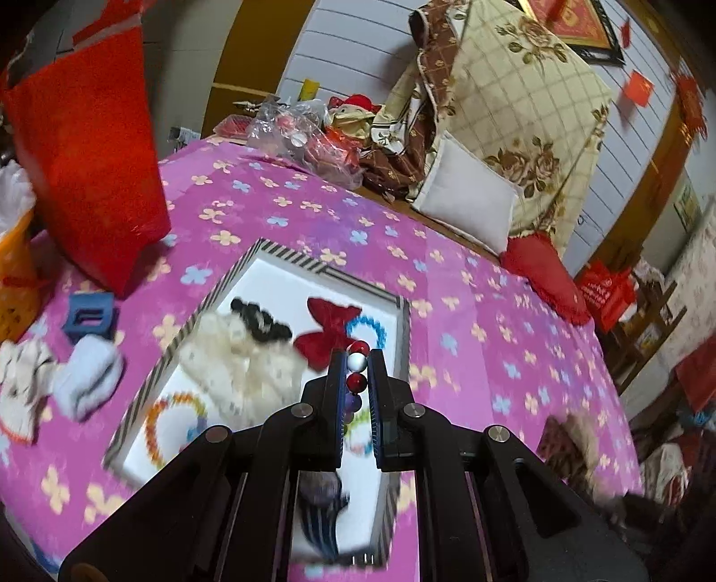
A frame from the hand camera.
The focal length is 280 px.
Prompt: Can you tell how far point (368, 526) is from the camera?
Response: 17.8cm

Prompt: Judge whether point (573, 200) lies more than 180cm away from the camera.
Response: no

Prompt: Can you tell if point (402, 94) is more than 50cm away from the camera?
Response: yes

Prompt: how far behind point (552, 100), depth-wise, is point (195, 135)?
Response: 39.7cm

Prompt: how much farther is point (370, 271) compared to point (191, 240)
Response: 11.3cm

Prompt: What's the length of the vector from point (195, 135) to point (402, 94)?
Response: 100.2cm

